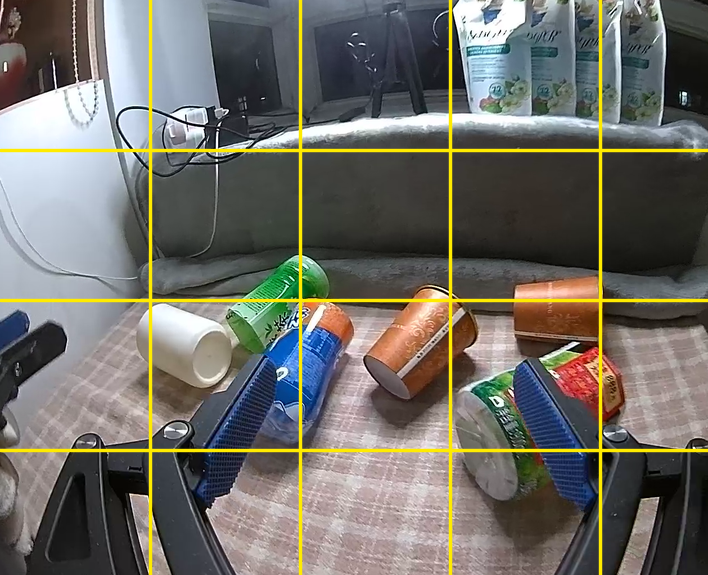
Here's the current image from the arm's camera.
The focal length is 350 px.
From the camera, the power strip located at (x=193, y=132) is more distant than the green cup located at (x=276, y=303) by 7.8 cm.
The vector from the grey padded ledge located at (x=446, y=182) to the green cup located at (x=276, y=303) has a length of 21.6 cm.
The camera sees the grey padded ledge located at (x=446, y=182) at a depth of 34.0 cm.
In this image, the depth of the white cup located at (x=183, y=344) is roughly 30.0 cm.
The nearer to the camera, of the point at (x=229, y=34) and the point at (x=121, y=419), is the point at (x=121, y=419).
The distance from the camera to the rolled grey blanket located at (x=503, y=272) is 33.5 cm.
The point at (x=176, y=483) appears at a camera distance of 5.9 cm.
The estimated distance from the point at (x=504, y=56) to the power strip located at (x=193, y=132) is 43.6 cm.
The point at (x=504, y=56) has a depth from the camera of 32.5 cm.
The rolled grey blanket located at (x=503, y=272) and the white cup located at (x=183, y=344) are 32.7 cm apart.
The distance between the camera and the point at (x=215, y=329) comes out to 32.1 cm.
